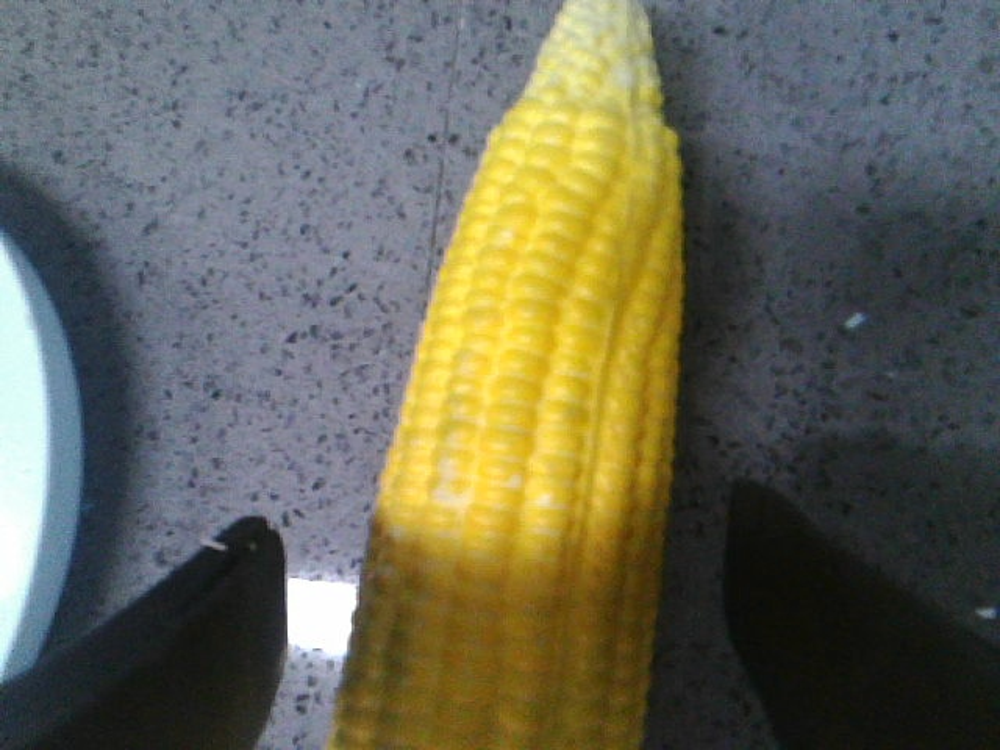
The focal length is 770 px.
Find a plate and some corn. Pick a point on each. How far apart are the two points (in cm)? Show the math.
Plate: at (39, 402), depth ~ 17.1 cm
Corn: at (505, 616), depth ~ 10.9 cm
Offset in the image plane ~ 10.5 cm
Depth offset = 17.1 - 10.9 = 6.2 cm
Total distance = sqrt(offset in the image plane**2 + depth offset**2) = sqrt(10.5**2 + 6.2**2) = 12.2 cm
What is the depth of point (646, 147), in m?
0.131
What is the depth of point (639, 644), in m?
0.119
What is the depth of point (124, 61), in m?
0.205
